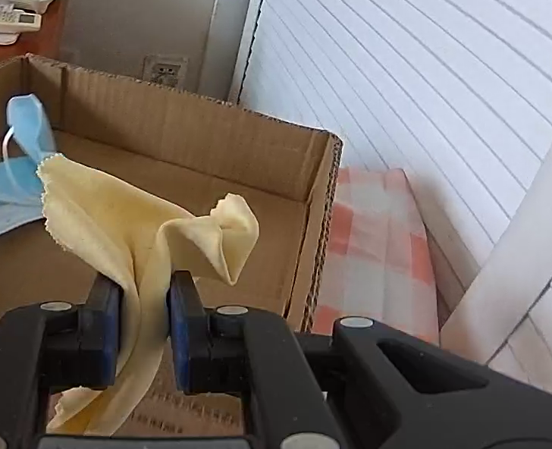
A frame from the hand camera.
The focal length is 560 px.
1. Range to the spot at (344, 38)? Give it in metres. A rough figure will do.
~0.65 meters.
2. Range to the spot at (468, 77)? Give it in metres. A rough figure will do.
~0.44 meters.
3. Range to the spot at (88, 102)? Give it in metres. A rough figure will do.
~0.41 meters.
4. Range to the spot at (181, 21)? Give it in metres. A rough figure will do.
~1.01 meters.
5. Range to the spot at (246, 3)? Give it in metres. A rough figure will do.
~0.99 meters.
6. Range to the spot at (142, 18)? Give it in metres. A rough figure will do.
~0.98 meters.
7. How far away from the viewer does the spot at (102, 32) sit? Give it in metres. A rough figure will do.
~0.98 meters.
